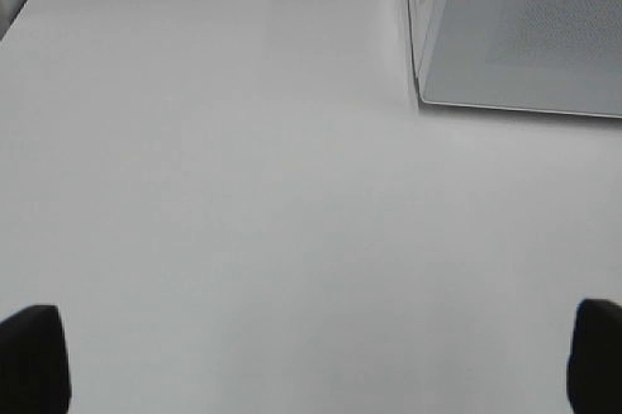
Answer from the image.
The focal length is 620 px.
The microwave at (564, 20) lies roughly 398 mm from the fingertips.
